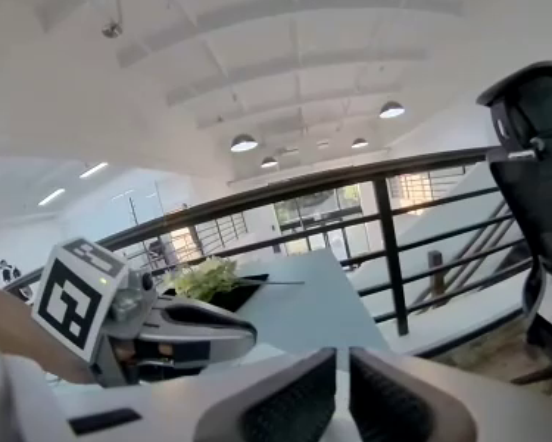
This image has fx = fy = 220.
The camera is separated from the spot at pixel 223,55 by 352.9 centimeters.
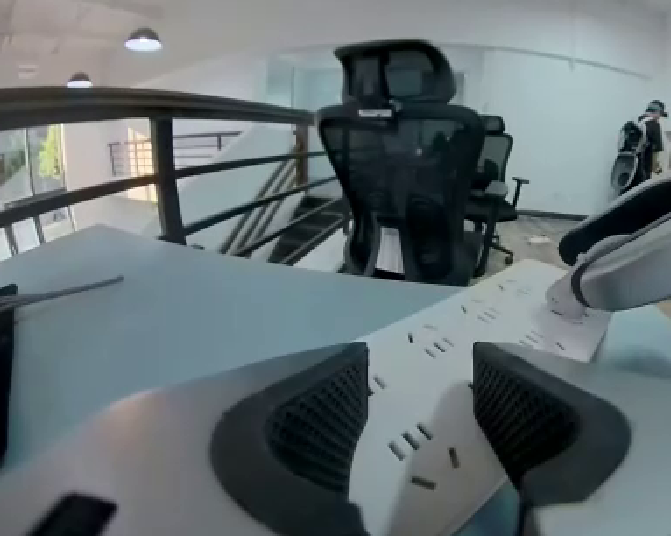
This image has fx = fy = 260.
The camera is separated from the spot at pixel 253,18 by 299.7 centimeters.
